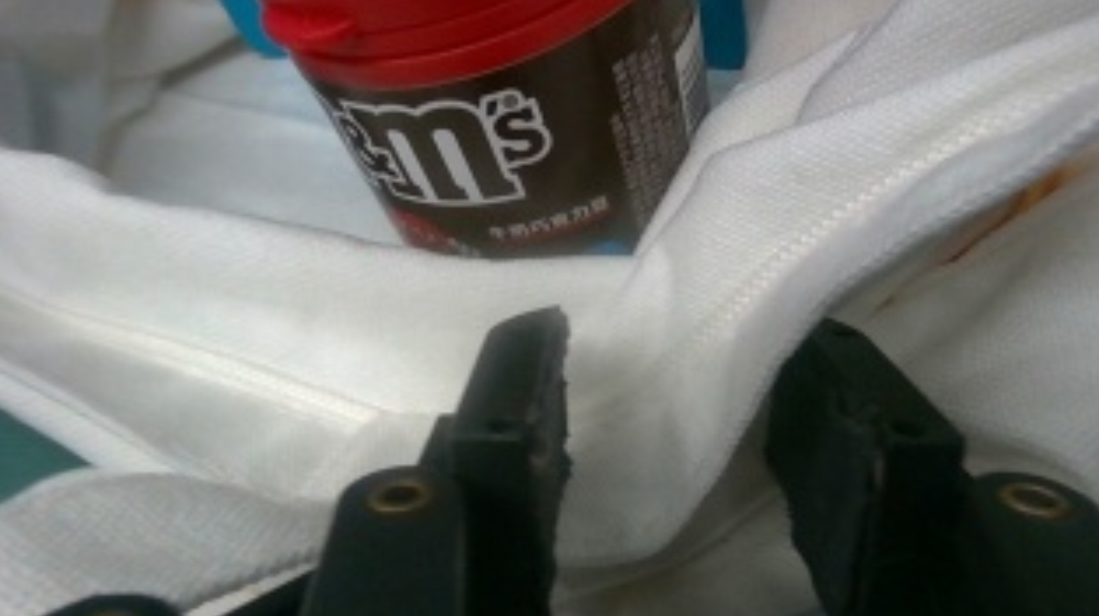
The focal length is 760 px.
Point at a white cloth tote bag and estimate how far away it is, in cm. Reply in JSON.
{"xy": [113, 264], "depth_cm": 12.4}
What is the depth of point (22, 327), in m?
0.122
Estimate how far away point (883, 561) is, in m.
0.069
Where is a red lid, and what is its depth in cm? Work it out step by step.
Position in the image: (439, 19)
Edge pixels: (264, 5), (621, 5)
Apparent size = 621 - 264 = 357 px
Real size ≈ 4.6 cm
Depth = focal length · real size / apparent size = 760 · 4.6 / 357 = 9.8 cm
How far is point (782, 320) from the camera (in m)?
0.079
